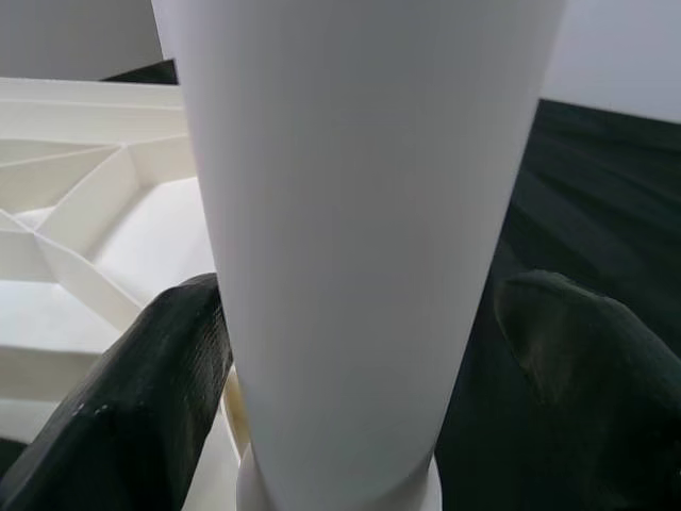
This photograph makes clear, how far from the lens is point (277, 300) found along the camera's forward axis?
0.058 m

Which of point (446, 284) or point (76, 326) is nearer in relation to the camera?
point (446, 284)

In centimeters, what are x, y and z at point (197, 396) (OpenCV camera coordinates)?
(-2.3, 2.3, 6.8)

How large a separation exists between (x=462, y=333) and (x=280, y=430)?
0.034m

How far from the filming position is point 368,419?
6.7 cm

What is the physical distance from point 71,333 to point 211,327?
178 millimetres

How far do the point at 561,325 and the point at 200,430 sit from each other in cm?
6.5

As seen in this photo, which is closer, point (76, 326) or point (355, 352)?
point (355, 352)

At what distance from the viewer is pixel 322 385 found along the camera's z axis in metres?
0.063

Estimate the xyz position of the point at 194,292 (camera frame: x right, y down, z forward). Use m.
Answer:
(-0.026, 0.007, 0.076)

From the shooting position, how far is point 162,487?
61mm

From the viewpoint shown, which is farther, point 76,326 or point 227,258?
point 76,326

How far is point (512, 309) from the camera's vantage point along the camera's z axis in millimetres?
90

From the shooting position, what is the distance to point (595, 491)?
0.066m

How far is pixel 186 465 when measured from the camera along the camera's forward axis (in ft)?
0.216

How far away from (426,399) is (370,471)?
0.016 m

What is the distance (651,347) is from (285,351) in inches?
2.17

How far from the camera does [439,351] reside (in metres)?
0.066

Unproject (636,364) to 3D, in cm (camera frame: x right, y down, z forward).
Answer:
(4.3, 1.7, 6.2)

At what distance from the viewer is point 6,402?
177 mm
